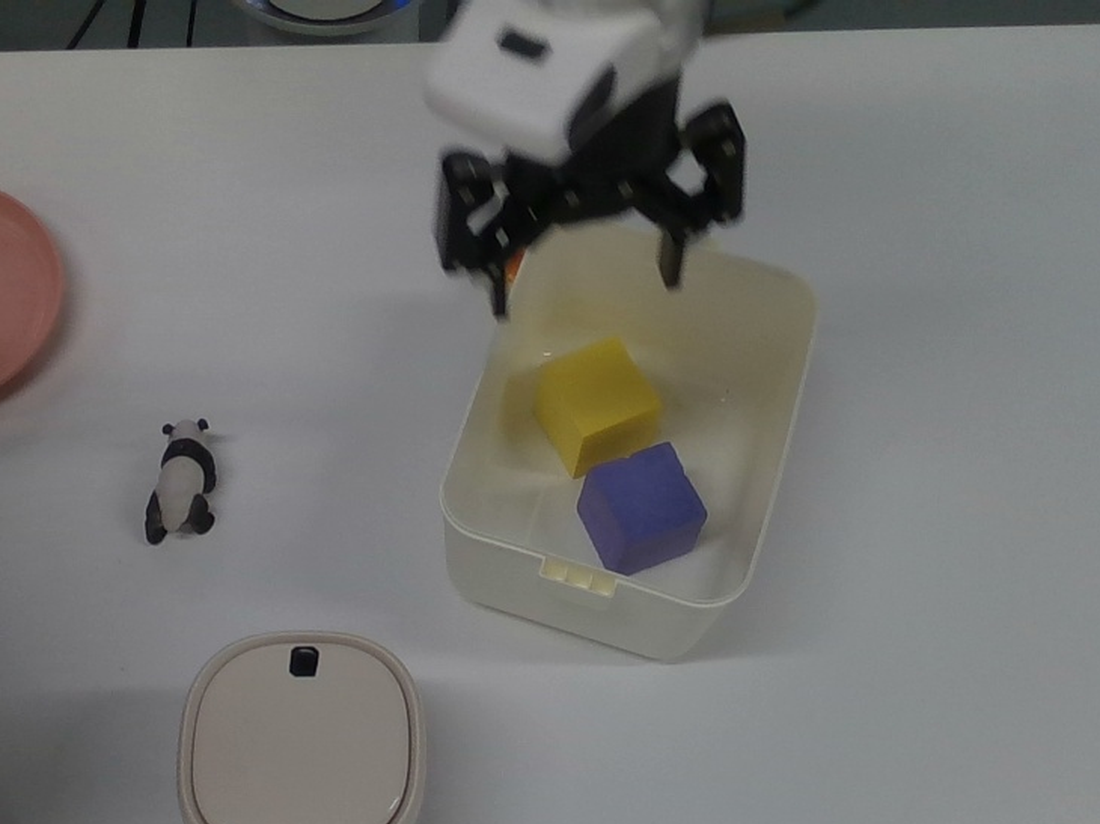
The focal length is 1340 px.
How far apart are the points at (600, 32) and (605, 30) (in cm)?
0.2
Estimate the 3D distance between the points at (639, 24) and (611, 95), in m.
0.029
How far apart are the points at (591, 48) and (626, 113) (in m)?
0.061
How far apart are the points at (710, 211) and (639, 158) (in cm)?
9.0
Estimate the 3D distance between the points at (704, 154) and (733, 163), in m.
0.014
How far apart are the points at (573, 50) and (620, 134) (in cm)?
7.1
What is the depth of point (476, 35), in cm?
52.3
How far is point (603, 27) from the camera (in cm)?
51.2
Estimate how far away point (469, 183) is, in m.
0.619
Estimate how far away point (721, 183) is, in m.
0.648
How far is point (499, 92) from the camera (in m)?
0.514
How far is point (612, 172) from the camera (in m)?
0.594
